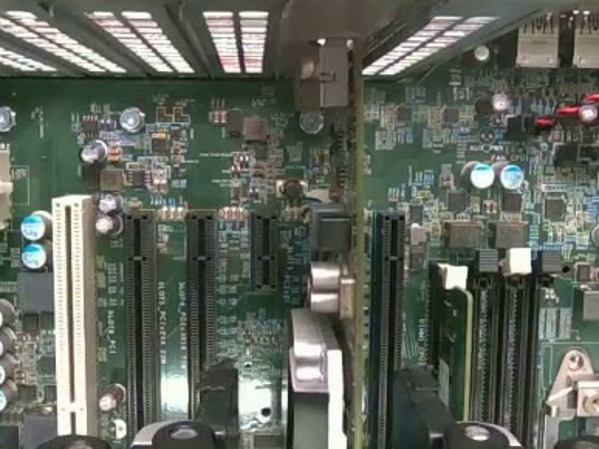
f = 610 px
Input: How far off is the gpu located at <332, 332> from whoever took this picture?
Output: 0.145 m
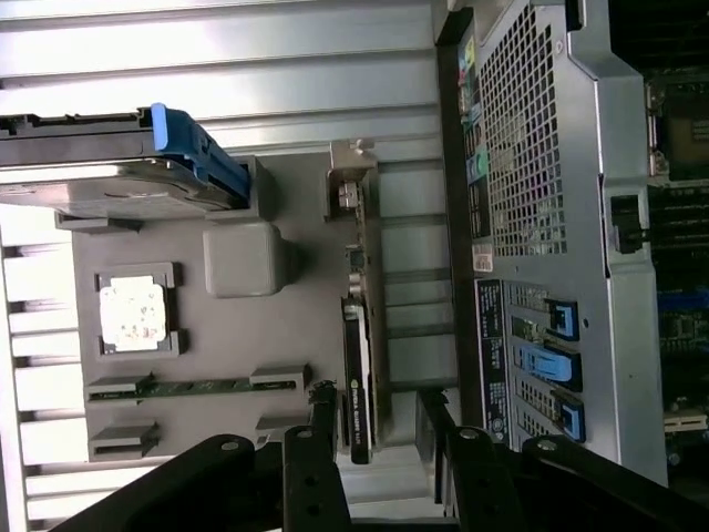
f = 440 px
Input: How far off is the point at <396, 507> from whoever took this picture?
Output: 0.322 m
